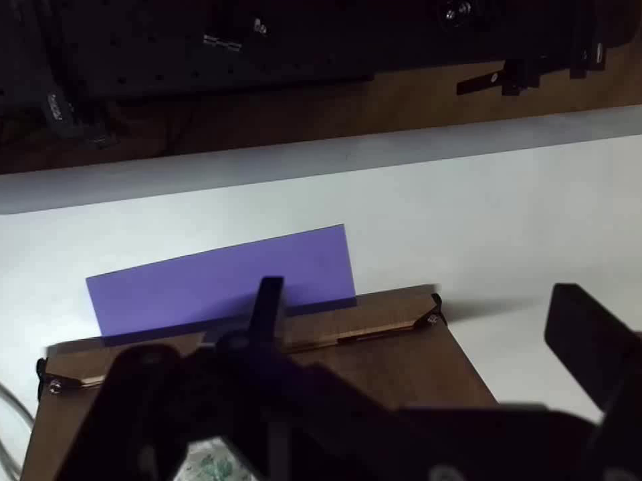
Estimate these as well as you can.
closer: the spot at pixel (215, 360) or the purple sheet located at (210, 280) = the spot at pixel (215, 360)
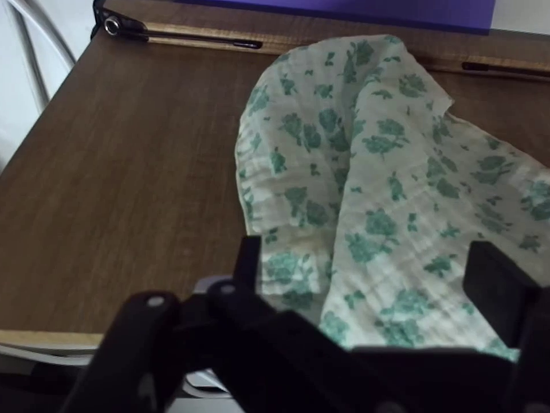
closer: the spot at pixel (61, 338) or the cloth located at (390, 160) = the spot at pixel (61, 338)
